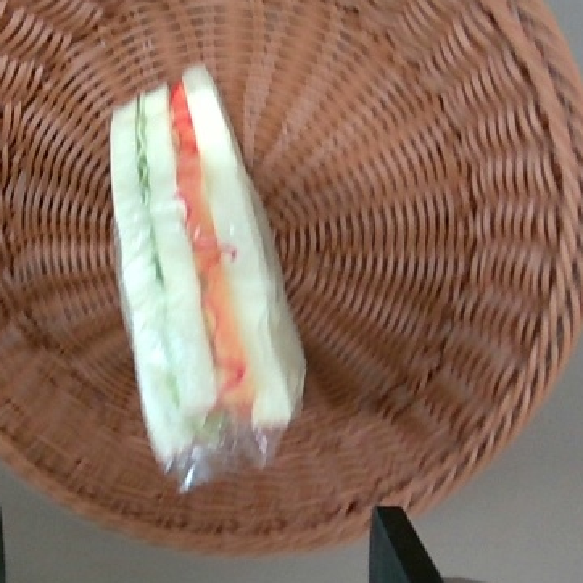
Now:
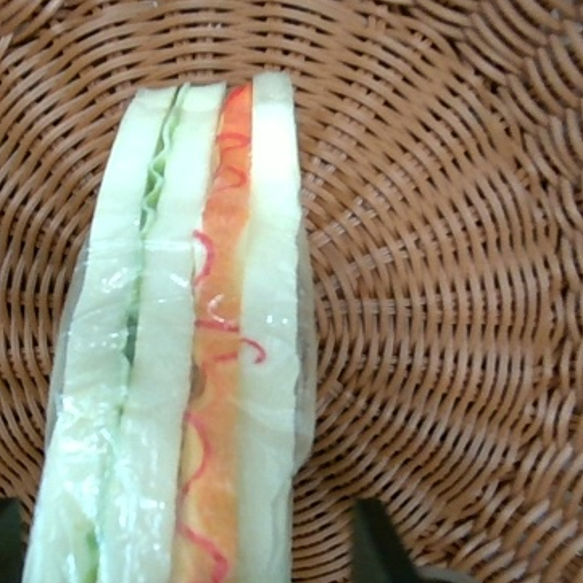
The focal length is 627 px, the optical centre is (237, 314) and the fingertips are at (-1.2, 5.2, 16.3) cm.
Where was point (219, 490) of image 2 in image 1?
[229, 333]
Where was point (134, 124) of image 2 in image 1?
[118, 138]
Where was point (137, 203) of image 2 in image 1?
[137, 187]
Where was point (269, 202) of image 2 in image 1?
[214, 158]
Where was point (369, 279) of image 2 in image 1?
[311, 180]
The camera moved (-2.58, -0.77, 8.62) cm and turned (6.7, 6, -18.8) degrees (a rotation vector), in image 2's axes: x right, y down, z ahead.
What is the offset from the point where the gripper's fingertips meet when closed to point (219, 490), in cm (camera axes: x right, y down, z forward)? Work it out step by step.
Same point in image 1: (229, 333)
Lens distortion: small
Without the rotation = (229, 333) rotated by (-6.7, -6, 18.8) degrees = (146, 392)
Shift in y = 392 − 490 = -98 px
Pixels from centre = 392 − 314 = 78 px
Depth = (focal length × move down − pixels from centre × move ahead) ÷ shift = (627 × (-0.77) − 78 × 8.62) ÷ (-98) = (-482.79 − 672.36) ÷ (-98) = -1155.15 ÷ (-98) = 11.8 cm
Right of the camera = (x − centre x) × depth ÷ focal length = (219 − 237) × 11.8 ÷ 627 = -0.3 cm
Down from the camera = (y − centre y) × depth ÷ focal length = (490 − 314) × 11.8 ÷ 627 = 3.3 cm
Offset = (right, down, depth) − fingertips = (-0.3, 3.3, 11.8) − (-1.2, 5.2, 16.3) = (0.9, -1.9, -4.5) cm
Between the fingers? no
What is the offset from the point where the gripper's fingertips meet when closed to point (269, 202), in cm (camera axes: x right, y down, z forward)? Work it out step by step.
Same point in image 1: (214, 158)
Lens distortion: small
Without the rotation = (214, 158) rotated by (-6.7, -6, 18.8) degrees = (189, 222)
Shift in x = 189 − 269 = -80 px
Pixels from centre = 189 − 237 = -48 px
Depth = (focal length × move right − pixels from centre × move ahead) ÷ shift = (627 × (-2.58) − (-48) × 8.62) ÷ (-80) = (-1617.66 − (-413.76)) ÷ (-80) = -1203.9 ÷ (-80) = 15.0 cm
Right of the camera = (x − centre x) × depth ÷ focal length = (269 − 237) × 15.0 ÷ 627 = 0.8 cm
Down from the camera = (y − centre y) × depth ÷ focal length = (202 − 314) × 15.0 ÷ 627 = -2.7 cm
Offset = (right, down, depth) − fingertips = (0.8, -2.7, 15.0) − (-1.2, 5.2, 16.3) = (2.0, -7.9, -1.3) cm
Between the fingers? no
